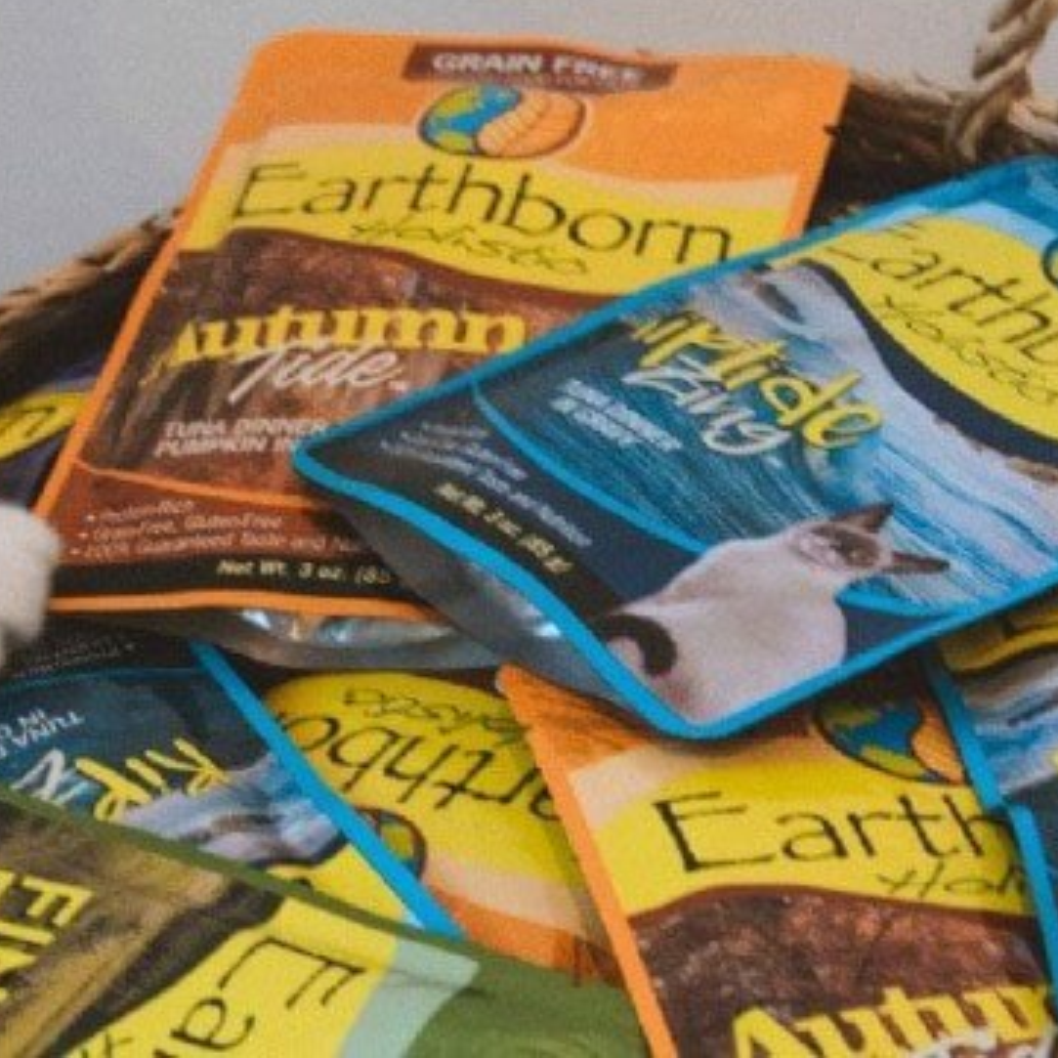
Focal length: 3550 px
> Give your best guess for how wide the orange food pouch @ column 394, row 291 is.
9.3 centimetres
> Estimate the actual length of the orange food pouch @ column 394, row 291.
14.4 centimetres
